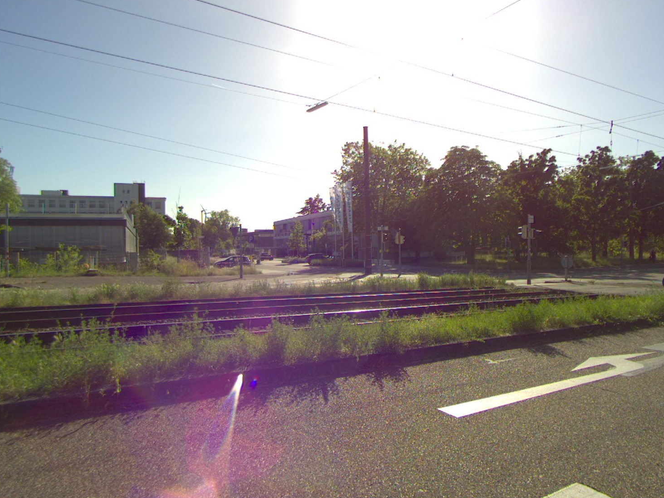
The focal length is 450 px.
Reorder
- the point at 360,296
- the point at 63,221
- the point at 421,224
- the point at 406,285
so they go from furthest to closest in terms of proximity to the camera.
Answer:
the point at 421,224 → the point at 63,221 → the point at 406,285 → the point at 360,296

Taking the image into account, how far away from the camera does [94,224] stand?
41.8m

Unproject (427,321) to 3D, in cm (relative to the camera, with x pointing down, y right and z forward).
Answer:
(109, 148, 713)

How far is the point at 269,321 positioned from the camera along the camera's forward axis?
363 inches

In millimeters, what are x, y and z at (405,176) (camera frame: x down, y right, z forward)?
(-9473, 9864, 61443)

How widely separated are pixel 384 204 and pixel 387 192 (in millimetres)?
2578

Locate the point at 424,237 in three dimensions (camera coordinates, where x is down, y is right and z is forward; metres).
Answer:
(-1.24, 10.19, 50.68)

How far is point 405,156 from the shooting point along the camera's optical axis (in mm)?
62348

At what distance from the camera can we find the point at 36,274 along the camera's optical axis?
2077 cm

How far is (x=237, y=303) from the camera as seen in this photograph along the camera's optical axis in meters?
12.0

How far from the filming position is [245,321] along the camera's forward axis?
8.90 metres

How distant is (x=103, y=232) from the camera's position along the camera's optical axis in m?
42.2

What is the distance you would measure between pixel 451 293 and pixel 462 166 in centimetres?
3684

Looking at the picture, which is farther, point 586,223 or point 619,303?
point 586,223

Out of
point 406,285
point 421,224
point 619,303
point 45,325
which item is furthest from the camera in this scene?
point 421,224

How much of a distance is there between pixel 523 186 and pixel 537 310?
136 ft

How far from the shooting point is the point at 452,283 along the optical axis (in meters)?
18.4

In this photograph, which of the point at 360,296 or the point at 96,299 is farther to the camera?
the point at 360,296

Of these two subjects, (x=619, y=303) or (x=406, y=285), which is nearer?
(x=619, y=303)

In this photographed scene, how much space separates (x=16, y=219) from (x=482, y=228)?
44.9m

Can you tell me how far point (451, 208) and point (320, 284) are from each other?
33.7 m

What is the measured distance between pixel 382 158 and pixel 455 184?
729 inches

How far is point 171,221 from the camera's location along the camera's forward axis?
31.5m
